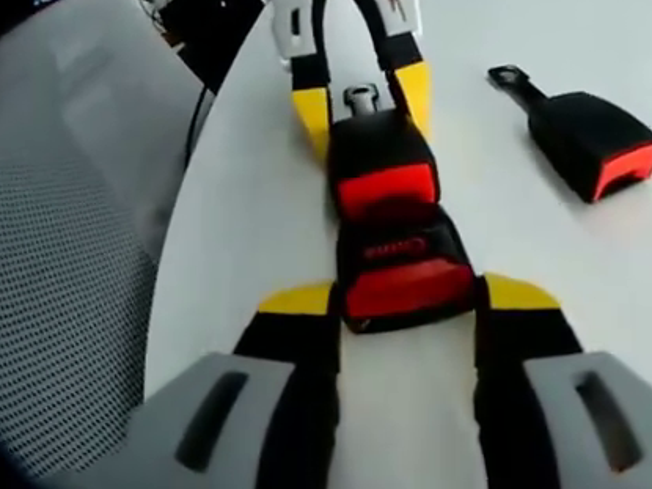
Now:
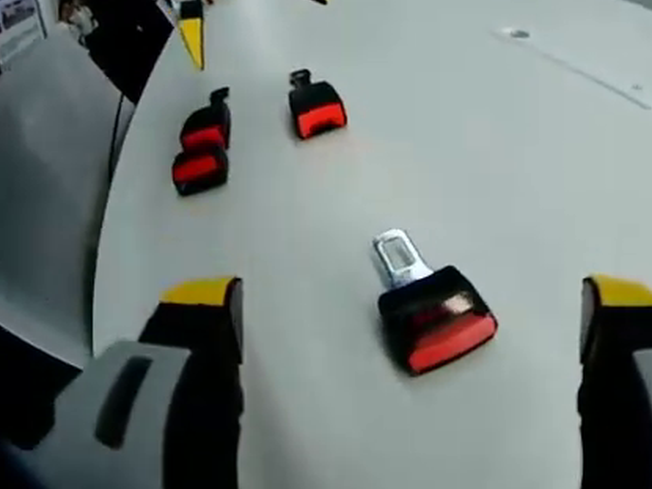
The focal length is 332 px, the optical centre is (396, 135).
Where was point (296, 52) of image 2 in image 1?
[470, 38]
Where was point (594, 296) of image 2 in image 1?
on the gripper
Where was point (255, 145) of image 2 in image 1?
[489, 204]
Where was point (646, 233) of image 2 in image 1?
out of view
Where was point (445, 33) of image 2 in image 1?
out of view
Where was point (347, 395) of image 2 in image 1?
out of view
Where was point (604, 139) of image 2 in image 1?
out of view
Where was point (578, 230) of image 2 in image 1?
out of view
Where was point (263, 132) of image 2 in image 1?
[494, 176]
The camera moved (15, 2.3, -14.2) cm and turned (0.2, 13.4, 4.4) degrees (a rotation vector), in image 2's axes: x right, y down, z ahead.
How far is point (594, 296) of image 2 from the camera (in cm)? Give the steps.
In image 1: it moves with the camera, so can't triangulate
Estimated depth: about 8.5 cm
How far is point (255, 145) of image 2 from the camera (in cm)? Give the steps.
In image 1: (489, 204)
Lens distortion: too large to triangulate
Estimated depth: about 30.7 cm
